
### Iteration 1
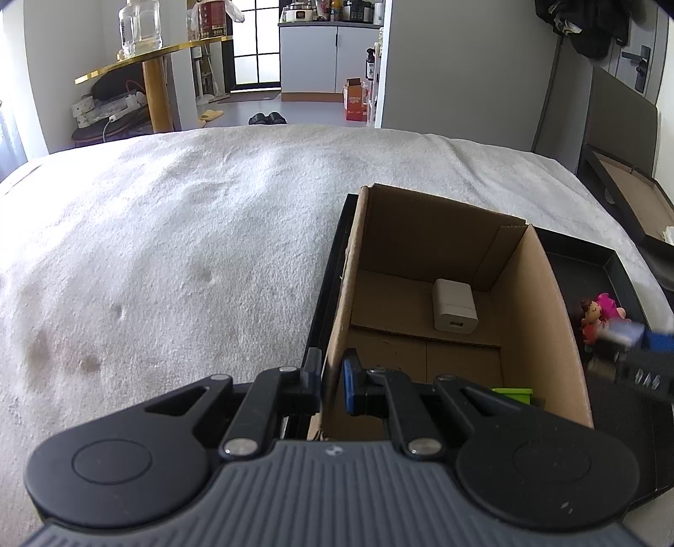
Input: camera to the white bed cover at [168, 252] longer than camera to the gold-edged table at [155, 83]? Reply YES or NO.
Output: NO
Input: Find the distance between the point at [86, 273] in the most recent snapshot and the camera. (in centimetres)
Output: 30.9 centimeters
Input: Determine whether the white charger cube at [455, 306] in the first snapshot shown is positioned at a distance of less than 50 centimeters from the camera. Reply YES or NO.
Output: YES

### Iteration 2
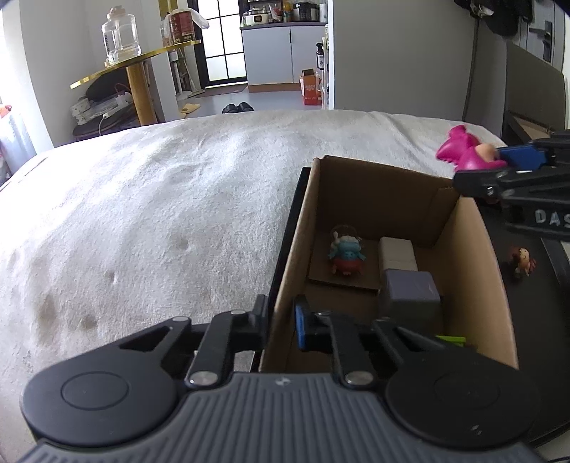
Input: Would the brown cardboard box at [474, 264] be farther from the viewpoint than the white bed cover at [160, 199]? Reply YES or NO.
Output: NO
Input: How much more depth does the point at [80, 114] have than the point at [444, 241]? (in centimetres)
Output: 86.1 centimeters
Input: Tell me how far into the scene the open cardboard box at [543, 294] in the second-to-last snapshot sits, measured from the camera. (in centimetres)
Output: 18.9 centimeters
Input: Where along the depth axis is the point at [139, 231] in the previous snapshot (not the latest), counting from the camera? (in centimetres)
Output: 36.5 centimeters
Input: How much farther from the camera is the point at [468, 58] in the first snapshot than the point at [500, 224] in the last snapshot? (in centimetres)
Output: 83.7 centimeters
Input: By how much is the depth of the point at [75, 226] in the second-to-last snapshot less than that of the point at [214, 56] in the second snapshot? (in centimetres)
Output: 216.4 centimeters
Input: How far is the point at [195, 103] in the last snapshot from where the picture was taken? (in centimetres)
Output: 241.9 centimeters
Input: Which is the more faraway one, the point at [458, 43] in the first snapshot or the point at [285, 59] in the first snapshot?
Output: the point at [285, 59] in the first snapshot
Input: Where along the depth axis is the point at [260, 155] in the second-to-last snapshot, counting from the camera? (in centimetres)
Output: 54.9 centimeters
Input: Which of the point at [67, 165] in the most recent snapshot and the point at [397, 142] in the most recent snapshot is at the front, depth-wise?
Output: the point at [397, 142] in the most recent snapshot
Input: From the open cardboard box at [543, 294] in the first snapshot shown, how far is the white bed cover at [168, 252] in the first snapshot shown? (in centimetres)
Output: 37.5 centimeters
